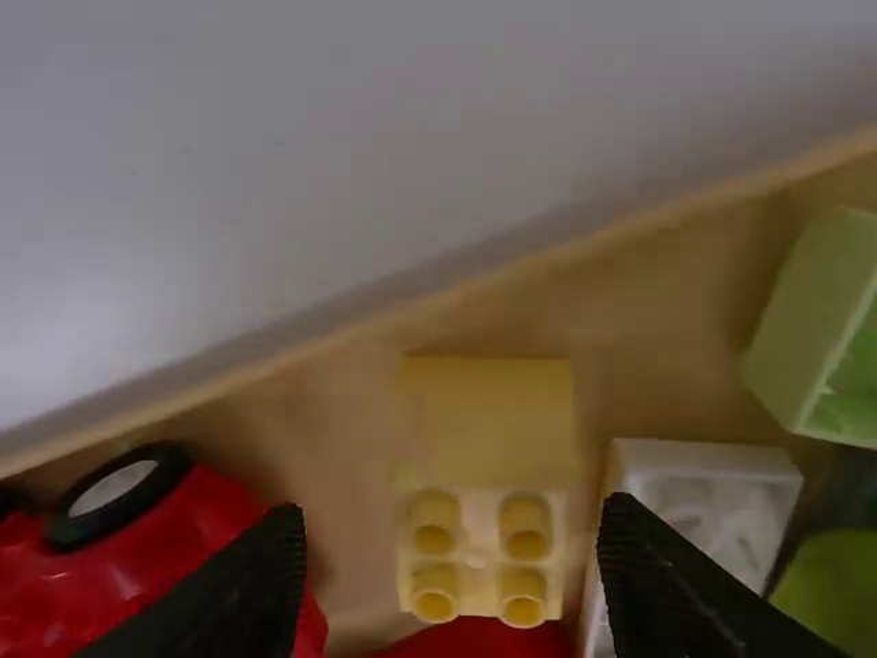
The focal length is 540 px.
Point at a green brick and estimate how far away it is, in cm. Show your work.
Location: (822, 322)
Opposite edges: (810, 228), (810, 436)
Apparent size = 436 - 228 = 208 px
Physical size ≈ 3.4 cm
Distance = focal length · physical size / apparent size = 540 · 3.4 / 208 = 8.8 cm
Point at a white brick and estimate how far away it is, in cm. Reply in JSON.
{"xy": [706, 509], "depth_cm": 10.5}
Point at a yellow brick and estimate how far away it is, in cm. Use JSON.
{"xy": [487, 427], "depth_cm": 10.0}
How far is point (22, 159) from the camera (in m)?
0.10
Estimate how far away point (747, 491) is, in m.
0.10
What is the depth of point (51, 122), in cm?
9.8
